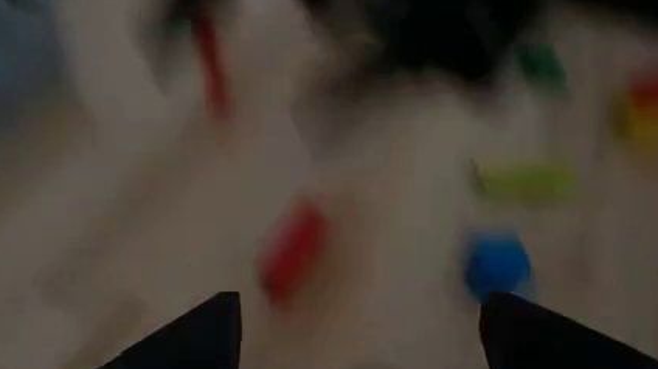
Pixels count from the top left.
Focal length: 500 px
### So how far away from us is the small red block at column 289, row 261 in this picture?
310 millimetres.

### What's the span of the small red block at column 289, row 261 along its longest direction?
68 millimetres.

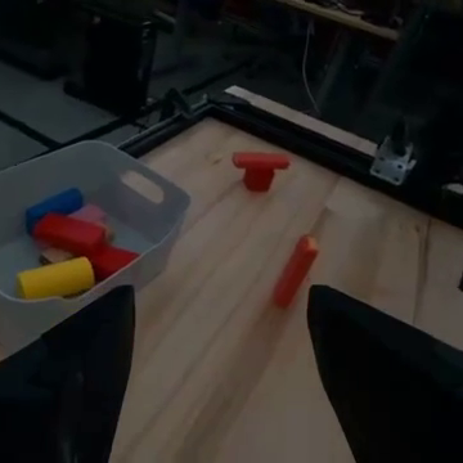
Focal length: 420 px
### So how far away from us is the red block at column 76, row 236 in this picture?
387 millimetres.

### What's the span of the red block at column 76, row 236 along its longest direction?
68 millimetres.

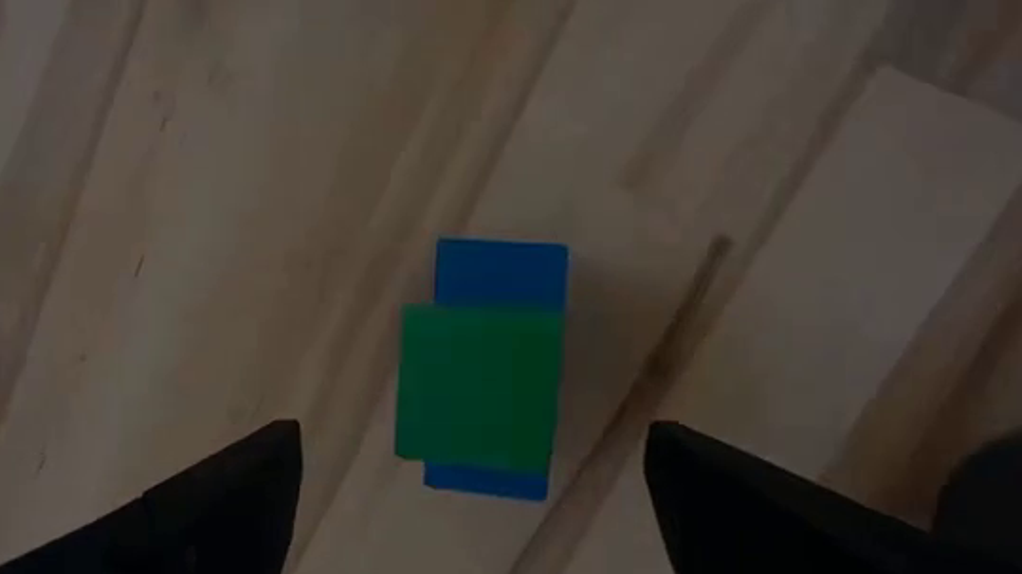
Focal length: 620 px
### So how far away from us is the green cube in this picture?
117 millimetres.

